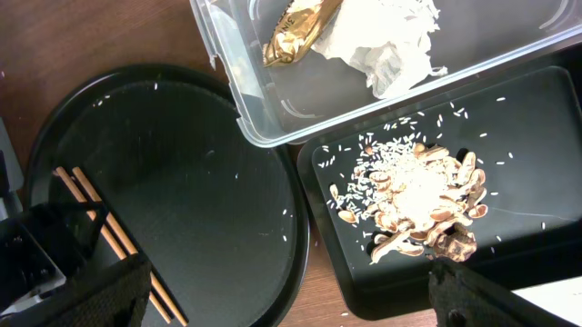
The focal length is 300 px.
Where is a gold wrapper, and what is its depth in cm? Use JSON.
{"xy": [306, 17], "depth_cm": 28.0}
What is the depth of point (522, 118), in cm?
27.8
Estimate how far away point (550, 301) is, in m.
0.287
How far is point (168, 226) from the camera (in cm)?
35.7
